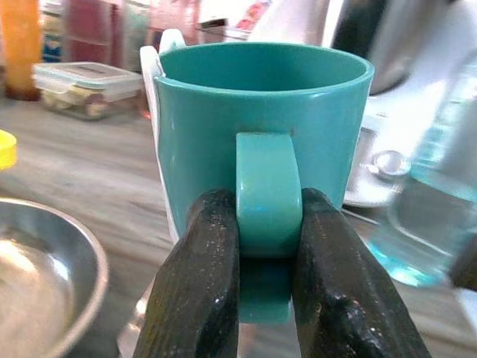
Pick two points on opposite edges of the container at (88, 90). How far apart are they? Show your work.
Physical size ≈ 14.6 cm
Opposite edges: (42, 90), (139, 90)
Size in pixels = 139 - 42 = 97 px
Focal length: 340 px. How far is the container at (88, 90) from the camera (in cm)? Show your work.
Distance = focal length · physical size / size in pixels = 340 · 14.6 / 97 = 51.2 cm
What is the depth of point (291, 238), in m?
0.074
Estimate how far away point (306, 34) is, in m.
0.476
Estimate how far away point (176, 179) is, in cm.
11.8
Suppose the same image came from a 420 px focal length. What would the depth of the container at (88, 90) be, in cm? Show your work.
Distance = focal length · physical size / size in pixels = 420 · 14.6 / 97 = 63.2 cm
